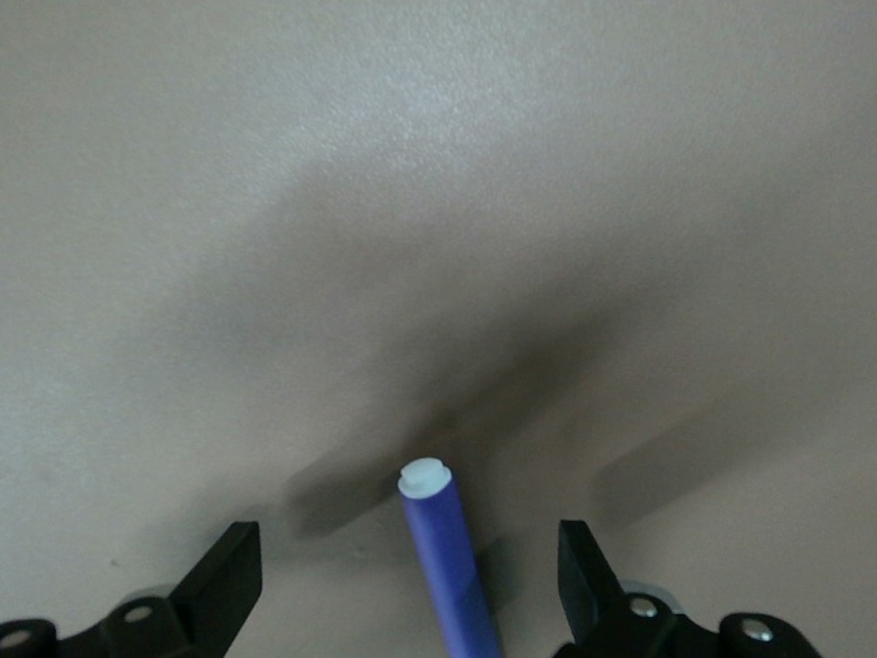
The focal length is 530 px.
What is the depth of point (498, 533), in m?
0.155
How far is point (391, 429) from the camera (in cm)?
14.7
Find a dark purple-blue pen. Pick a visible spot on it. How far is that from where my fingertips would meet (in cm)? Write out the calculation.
Where the fingertips would meet: pixel (409, 535), depth ≈ 16.4 cm
Dark purple-blue pen: pixel (447, 562), depth ≈ 14.6 cm
Ahead = object depth − fingertip depth = 14.6 − 16.4 = -1.8 cm
Right of the fingertips ≈ 1.2 cm
Down from the fingertips ≈ 0.0 cm
Distance = √(ahead² + right² + down²) = √((-1.8)² + 1.2² + 0.0²) = 2.2 cm
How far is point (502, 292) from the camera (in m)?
0.138
